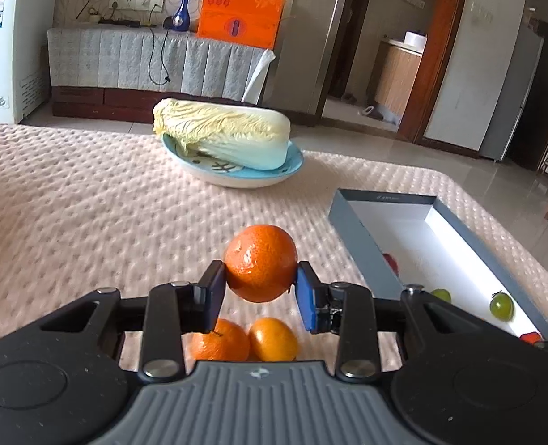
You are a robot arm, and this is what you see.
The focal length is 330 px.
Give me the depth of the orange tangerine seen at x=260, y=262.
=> 14.2 centimeters
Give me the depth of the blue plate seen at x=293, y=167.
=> 46.2 centimeters
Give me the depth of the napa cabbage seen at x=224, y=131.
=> 42.3 centimeters
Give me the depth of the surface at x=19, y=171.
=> 33.1 centimeters
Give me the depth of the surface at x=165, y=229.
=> 32.9 centimeters
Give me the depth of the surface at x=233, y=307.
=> 27.0 centimeters
